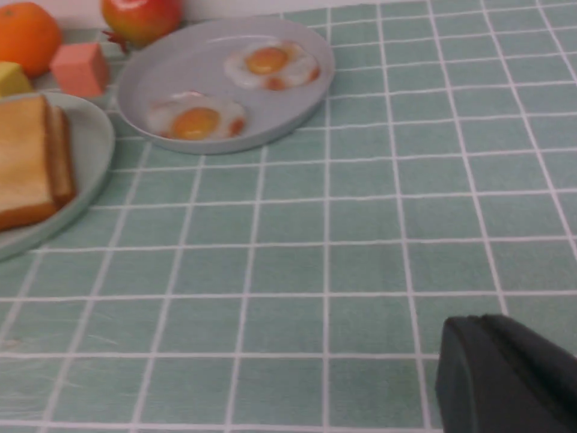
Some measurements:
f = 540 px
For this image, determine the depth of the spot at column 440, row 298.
around 0.311 m
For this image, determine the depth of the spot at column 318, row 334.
around 0.301 m
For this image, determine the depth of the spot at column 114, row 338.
around 0.311 m
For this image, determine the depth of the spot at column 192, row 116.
around 0.440 m
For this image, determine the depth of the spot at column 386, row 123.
around 0.427 m
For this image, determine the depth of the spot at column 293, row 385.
around 0.281 m
